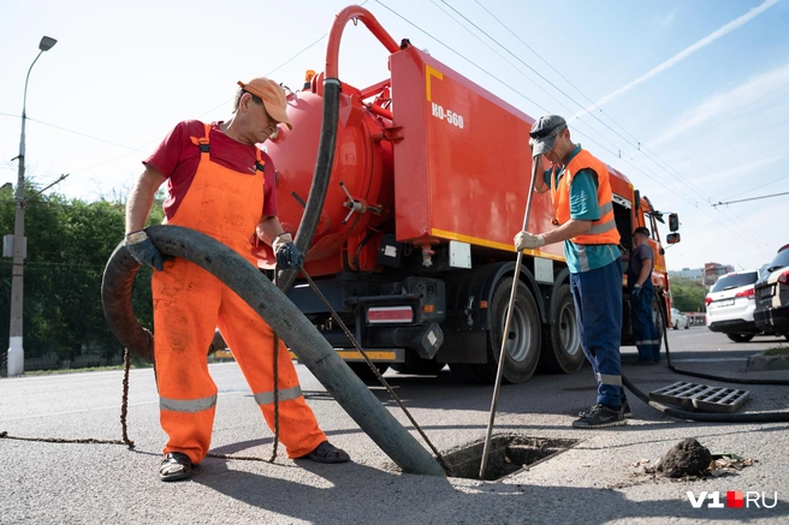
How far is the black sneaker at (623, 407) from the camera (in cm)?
358.8
